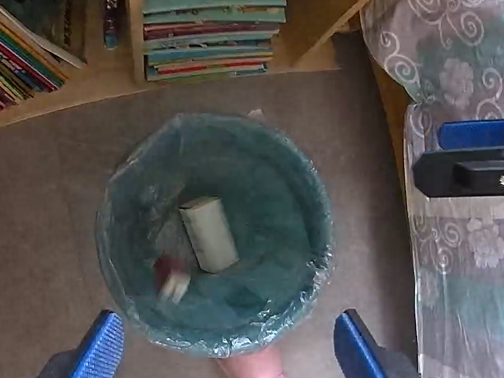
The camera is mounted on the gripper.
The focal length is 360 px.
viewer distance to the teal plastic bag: 39.7 cm
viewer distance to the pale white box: 50.2 cm
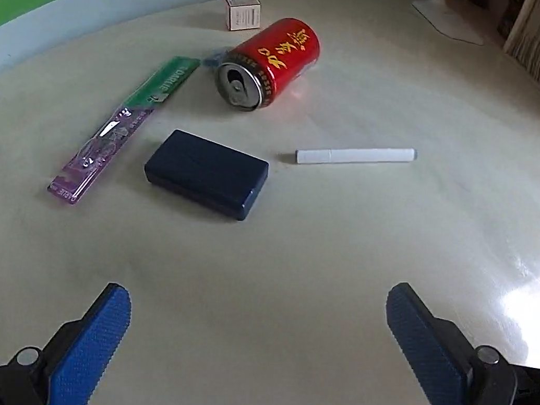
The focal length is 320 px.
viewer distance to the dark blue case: 23.8 cm
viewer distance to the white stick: 26.9 cm
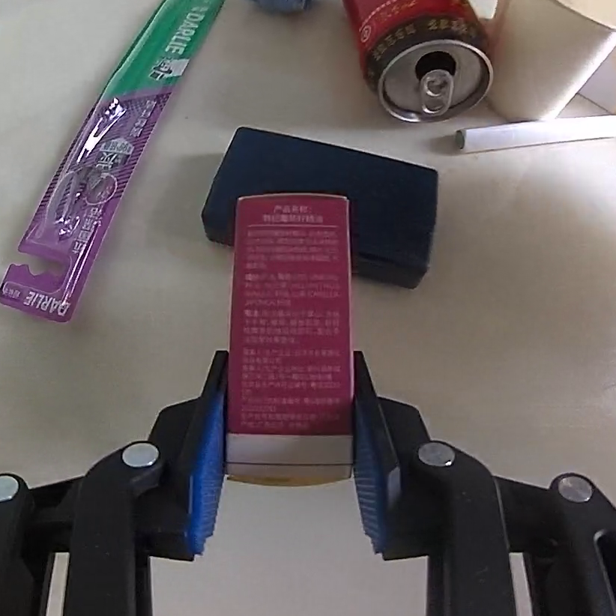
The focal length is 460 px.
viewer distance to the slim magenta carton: 10.4 cm
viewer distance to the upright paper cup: 14.7 cm
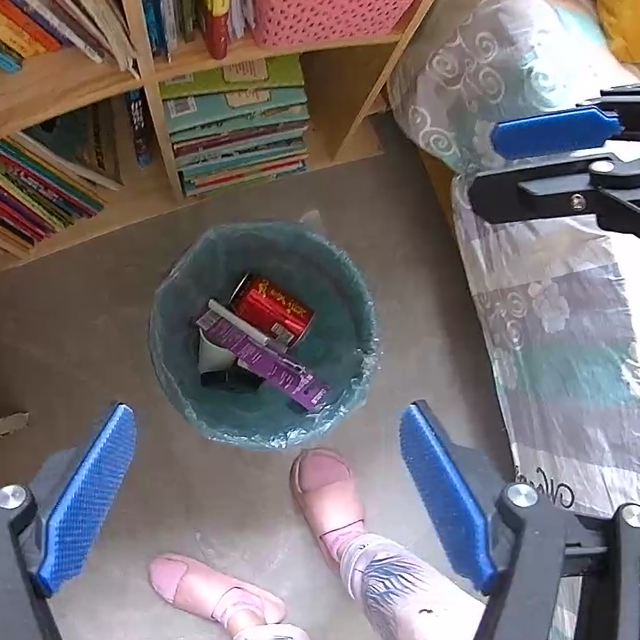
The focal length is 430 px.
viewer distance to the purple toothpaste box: 54.8 cm
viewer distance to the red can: 57.8 cm
